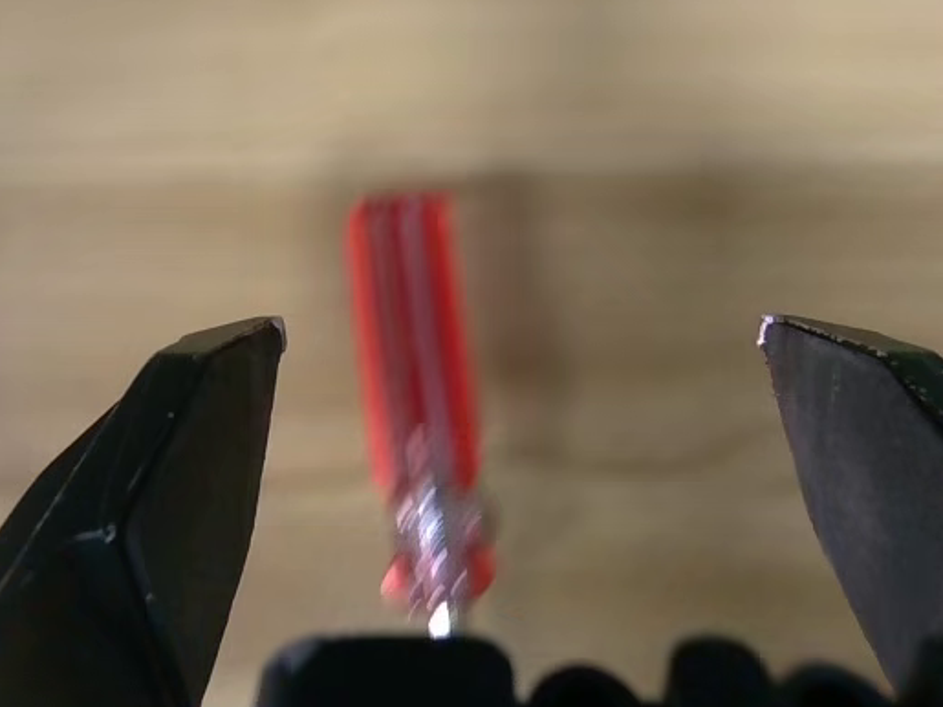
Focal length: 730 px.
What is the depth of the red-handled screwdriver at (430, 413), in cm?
14.9
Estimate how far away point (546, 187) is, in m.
0.156
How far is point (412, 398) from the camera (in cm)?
14.3
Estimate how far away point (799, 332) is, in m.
0.096
